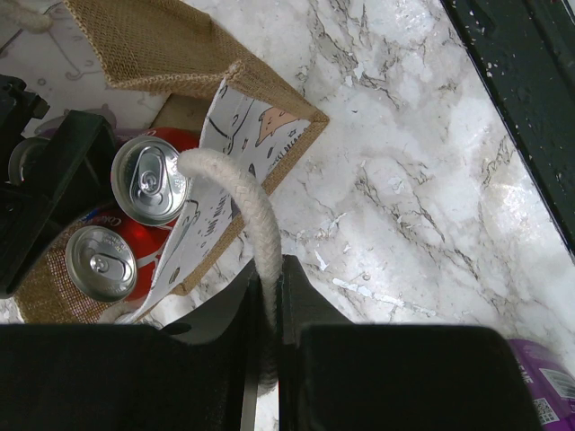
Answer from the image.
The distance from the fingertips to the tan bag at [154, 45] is 138 mm.
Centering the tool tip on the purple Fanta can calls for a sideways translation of 173 mm to the right.
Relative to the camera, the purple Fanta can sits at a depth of 223 mm.
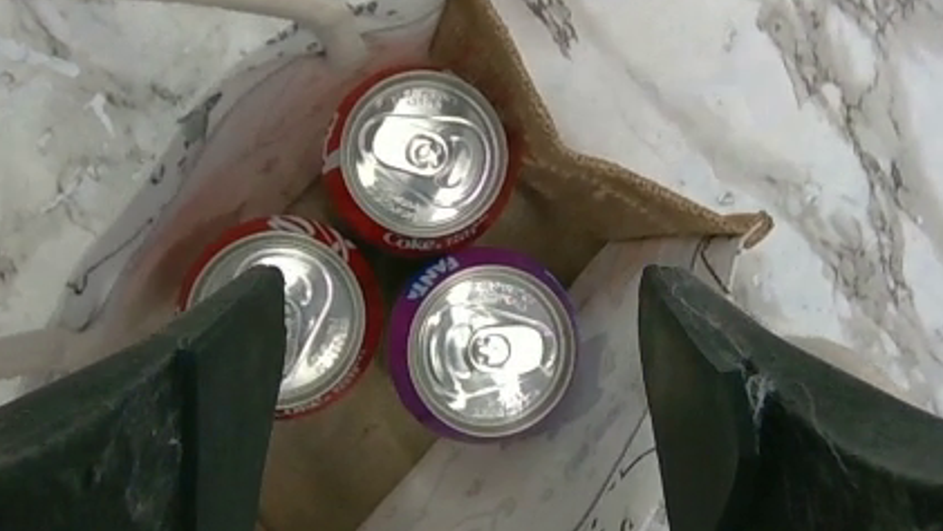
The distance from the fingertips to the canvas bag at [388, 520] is 248 mm.
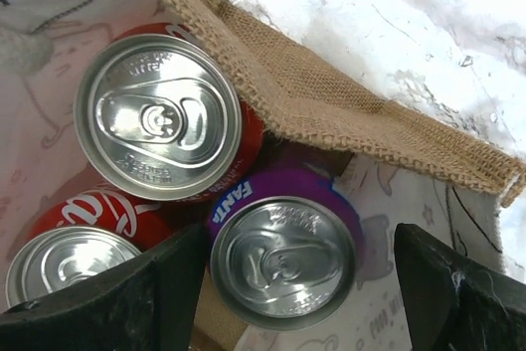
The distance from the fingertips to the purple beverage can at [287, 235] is 13 mm.
